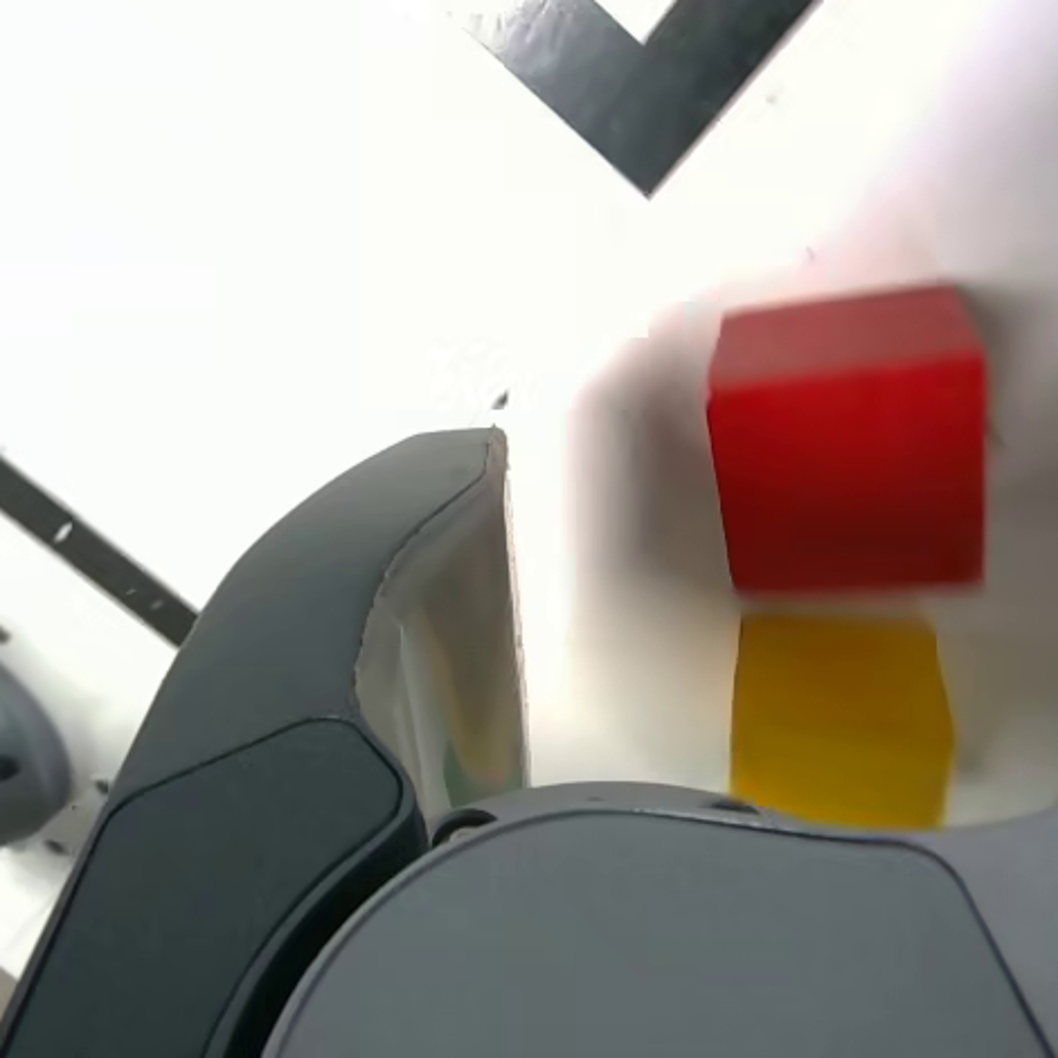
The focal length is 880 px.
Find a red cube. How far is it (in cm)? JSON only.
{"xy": [847, 404], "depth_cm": 13.2}
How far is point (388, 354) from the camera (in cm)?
19.6
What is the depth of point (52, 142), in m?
0.194
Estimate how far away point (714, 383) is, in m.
0.139
